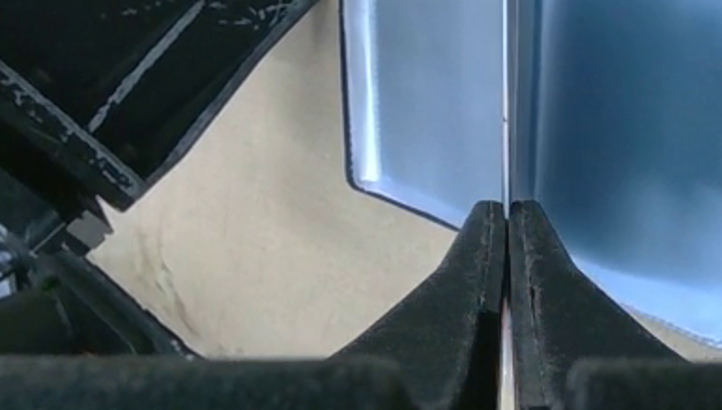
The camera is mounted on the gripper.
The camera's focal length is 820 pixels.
- How much distance lies between the surface at (x=681, y=343) and the surface at (x=43, y=287), point to point? Tell me briefly.
- Best guess: 432 mm.
- I need to know if the surface at (x=433, y=324) is closer than 200 mm to the camera.
- Yes
- Report the depth value at the surface at (x=43, y=287). Tell me briefly.
- Depth: 528 mm.
- need distance the surface at (x=554, y=253) to the surface at (x=406, y=139)
Tell me briefly.
- Looks like 114 mm.
- Find which of the surface at (x=681, y=343) and the surface at (x=404, y=332) lies farther from the camera. Tell me briefly.
- The surface at (x=681, y=343), by depth.
